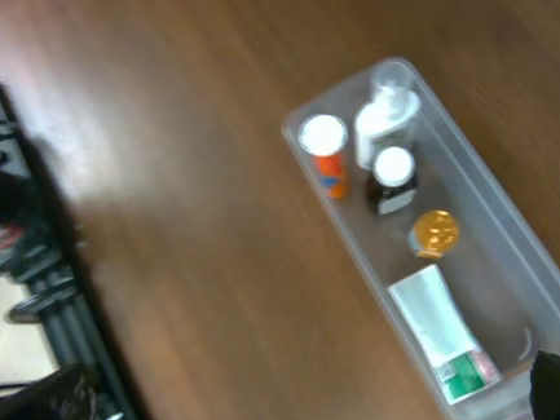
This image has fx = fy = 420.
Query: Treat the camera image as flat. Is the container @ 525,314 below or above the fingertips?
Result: above
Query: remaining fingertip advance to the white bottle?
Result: approximately 310 mm
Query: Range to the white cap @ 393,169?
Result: approximately 350 mm
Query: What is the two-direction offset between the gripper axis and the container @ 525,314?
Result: right 228 mm / down 179 mm
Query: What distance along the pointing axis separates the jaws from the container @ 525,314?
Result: approximately 276 mm
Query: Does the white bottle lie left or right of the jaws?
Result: right
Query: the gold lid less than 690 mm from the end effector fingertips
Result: yes
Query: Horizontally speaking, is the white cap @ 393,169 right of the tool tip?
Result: yes
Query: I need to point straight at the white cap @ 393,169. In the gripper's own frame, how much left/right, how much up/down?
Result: right 79 mm / down 28 mm
